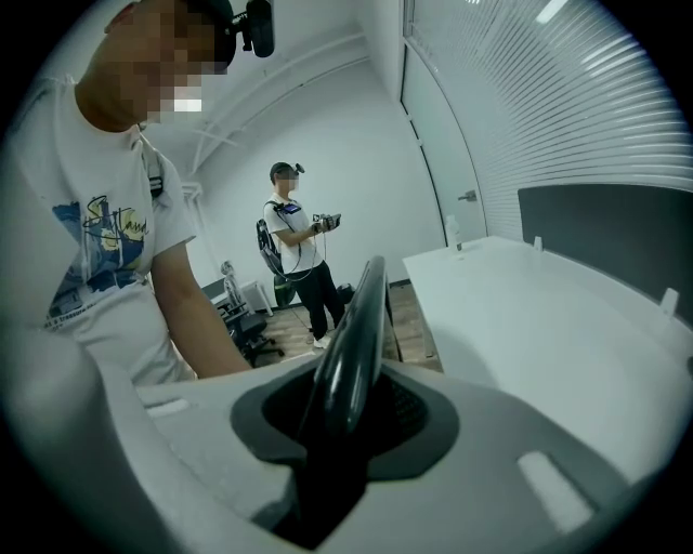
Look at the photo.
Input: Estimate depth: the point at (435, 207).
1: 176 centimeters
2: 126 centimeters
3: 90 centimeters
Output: 1
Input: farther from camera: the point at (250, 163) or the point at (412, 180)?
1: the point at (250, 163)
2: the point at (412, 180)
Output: 1
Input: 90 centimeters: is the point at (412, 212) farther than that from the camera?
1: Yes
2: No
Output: 1
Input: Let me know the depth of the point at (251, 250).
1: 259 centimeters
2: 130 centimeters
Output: 1
